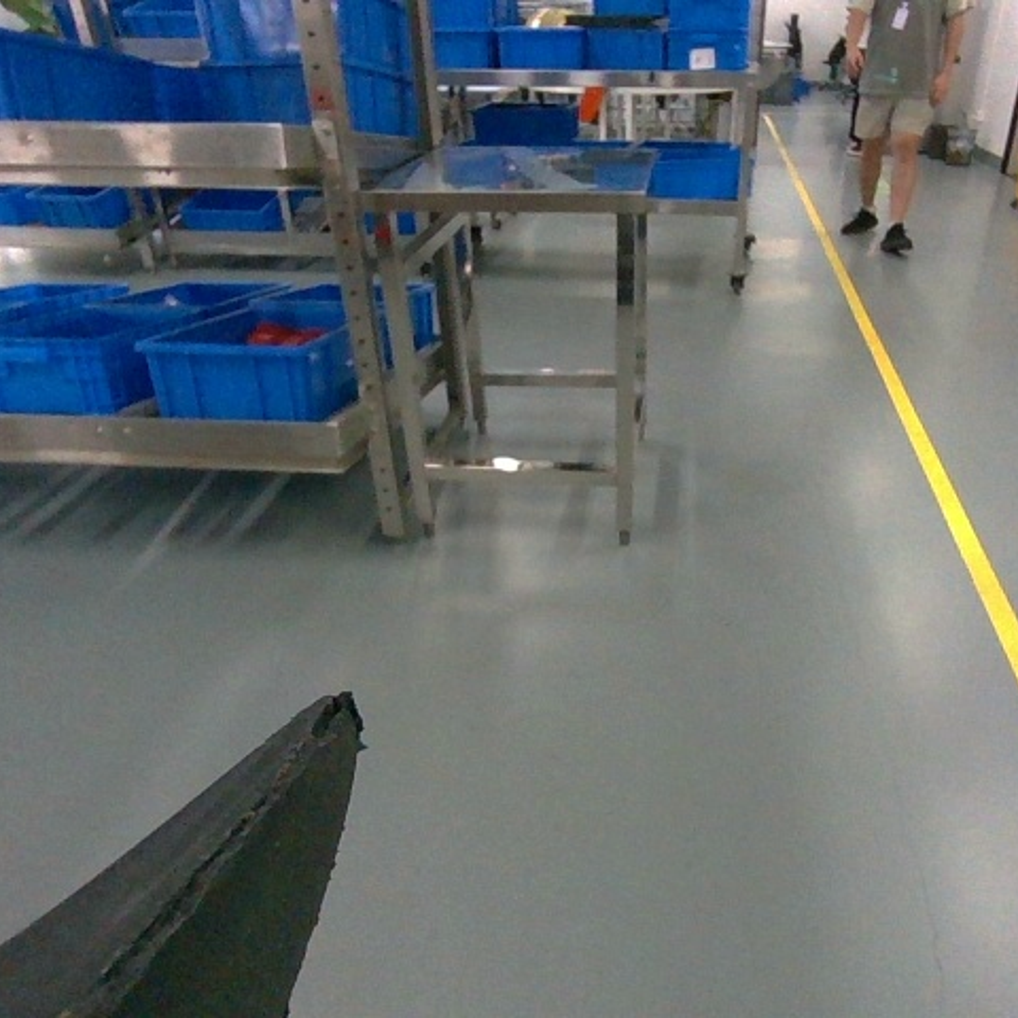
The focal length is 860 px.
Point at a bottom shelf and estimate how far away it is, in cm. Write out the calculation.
Position in the image: (138, 440)
Opposite edges: (145, 408), (146, 465)
Apparent size = sqrt((146 - 145)**2 + (465 - 408)**2) = 57 px
True size ~ 11.9 cm
Depth = focal length * true size / apparent size = 860 * 11.9 / 57 = 179.5 cm
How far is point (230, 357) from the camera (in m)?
1.67
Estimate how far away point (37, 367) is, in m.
1.75
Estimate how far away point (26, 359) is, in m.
1.74
